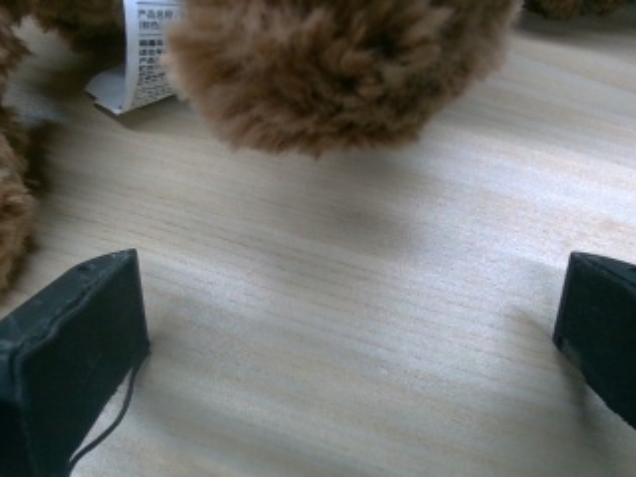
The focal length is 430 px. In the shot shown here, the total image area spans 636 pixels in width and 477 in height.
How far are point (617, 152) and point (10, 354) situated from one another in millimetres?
146

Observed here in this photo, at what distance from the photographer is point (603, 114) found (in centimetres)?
12.9

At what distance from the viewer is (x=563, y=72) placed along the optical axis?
0.136m

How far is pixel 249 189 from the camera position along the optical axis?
0.116 meters

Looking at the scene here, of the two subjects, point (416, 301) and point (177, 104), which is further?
point (177, 104)

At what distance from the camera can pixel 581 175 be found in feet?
0.389

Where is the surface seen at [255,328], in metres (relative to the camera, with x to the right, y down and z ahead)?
(-0.014, 0.021, 0.099)

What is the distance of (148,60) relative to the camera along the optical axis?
0.105 meters

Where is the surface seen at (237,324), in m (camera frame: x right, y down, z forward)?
(-0.019, 0.020, 0.099)

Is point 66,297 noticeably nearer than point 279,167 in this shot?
Yes

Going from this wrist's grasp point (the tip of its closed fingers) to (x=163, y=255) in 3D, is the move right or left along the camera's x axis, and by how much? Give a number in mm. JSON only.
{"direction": "left", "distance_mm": 45}

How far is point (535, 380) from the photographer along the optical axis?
0.310 feet

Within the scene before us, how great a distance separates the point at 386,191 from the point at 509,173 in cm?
3.5

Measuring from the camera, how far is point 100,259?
0.076m

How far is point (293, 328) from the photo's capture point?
9.9 centimetres

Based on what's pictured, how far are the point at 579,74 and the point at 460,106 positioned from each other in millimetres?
42

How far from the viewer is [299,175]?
11.8 cm

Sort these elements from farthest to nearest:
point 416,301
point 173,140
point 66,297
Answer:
point 173,140 → point 416,301 → point 66,297

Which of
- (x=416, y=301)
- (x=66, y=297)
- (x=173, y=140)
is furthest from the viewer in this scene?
(x=173, y=140)

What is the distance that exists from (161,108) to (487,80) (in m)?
0.100

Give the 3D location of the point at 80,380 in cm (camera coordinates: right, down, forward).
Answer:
(-3.5, 2.1, 6.2)

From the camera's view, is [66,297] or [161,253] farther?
[161,253]

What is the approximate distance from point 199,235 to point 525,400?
8.4 centimetres

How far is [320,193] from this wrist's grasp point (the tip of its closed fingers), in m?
0.019

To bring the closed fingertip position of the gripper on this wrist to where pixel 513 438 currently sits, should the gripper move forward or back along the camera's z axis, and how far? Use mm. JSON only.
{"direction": "back", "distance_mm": 23}

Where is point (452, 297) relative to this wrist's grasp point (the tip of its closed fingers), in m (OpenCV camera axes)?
(0.025, 0.007, -0.010)

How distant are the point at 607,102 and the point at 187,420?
0.145 meters
